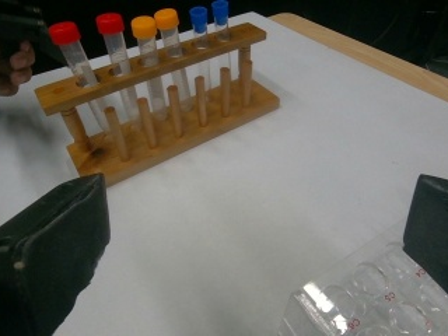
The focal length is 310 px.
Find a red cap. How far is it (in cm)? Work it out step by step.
Location: (63, 31)
Edge pixels: (50, 37), (77, 28)
Span in the image = sqrt((77 - 50)^2 + (37 - 28)^2) = 28 px
Physical span ≈ 2.1 cm
Depth = focal length * physical span / span in the image = 310 * 2.1 / 28 = 23.2 cm
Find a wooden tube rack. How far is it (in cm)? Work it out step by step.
Location: (116, 153)
Edge pixels: (72, 136), (253, 79)
Span in the image = sqrt((253 - 72)^2 + (136 - 79)^2) = 190 px
Physical span ≈ 19.4 cm
Depth = focal length * physical span / span in the image = 310 * 19.4 / 190 = 31.7 cm
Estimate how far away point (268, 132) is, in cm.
34.9
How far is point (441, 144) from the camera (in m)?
0.33
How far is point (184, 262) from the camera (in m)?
0.24
